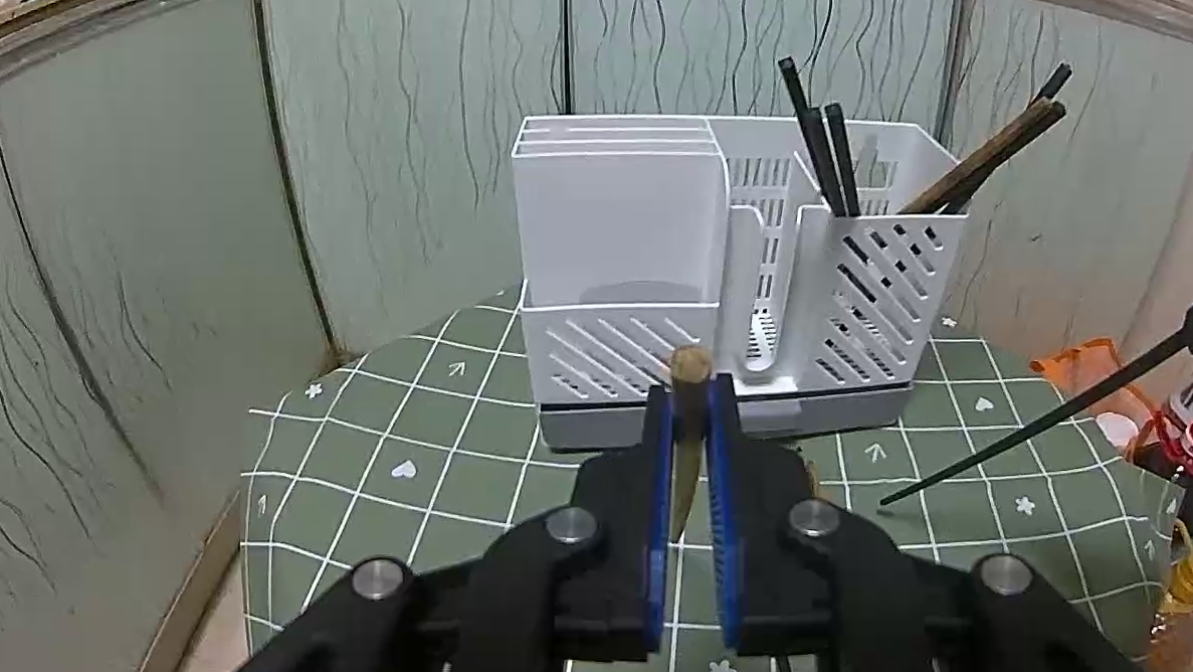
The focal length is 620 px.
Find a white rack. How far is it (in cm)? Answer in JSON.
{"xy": [663, 229], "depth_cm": 31.4}
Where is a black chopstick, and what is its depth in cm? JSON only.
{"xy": [853, 207], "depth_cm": 29.8}
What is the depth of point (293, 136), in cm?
75.3
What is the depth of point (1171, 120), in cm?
64.1
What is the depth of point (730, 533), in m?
0.079
